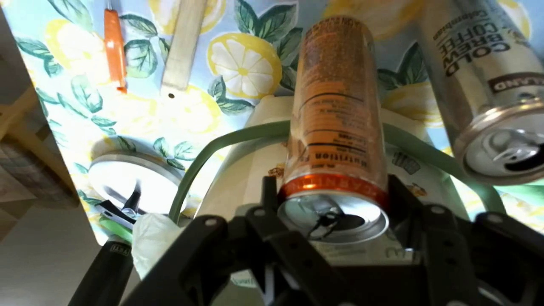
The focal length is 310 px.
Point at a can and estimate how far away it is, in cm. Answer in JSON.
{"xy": [333, 189], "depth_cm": 13.5}
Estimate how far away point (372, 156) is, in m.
0.148
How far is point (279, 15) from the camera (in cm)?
27.1
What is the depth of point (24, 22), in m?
0.318
